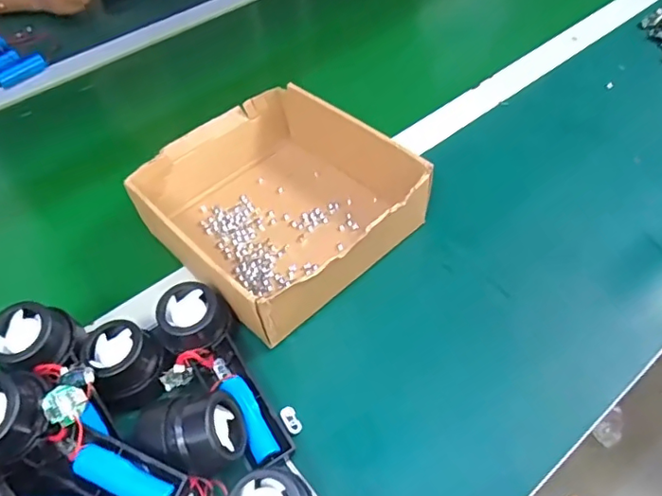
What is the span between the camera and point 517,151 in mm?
596

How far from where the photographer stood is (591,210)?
20.66 inches

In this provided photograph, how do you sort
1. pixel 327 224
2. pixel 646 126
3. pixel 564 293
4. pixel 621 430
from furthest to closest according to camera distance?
pixel 621 430, pixel 646 126, pixel 327 224, pixel 564 293

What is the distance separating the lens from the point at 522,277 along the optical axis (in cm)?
48.3

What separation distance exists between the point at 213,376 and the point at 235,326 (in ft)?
0.17

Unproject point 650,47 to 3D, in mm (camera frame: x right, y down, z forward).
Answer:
(398, -250, 673)

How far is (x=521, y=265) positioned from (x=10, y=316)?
1.395 feet

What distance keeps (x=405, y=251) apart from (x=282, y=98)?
215 mm

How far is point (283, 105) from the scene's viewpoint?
0.59m

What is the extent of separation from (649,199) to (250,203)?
1.295 ft

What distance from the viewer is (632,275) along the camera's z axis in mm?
477

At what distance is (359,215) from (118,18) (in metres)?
0.60

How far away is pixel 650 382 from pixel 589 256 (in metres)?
0.75

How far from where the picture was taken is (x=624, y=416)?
1.05 meters

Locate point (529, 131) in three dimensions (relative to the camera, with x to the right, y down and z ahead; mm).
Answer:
(228, -134, 618)

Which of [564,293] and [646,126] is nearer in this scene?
[564,293]

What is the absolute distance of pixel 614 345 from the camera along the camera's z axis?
438 millimetres

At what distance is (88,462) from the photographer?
1.122ft

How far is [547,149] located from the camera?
0.59 metres

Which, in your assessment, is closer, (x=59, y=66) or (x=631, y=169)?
(x=631, y=169)

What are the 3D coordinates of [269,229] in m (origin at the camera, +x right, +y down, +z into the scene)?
(-0.061, -0.018, 0.534)

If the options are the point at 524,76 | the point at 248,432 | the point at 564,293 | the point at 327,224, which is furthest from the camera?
the point at 524,76
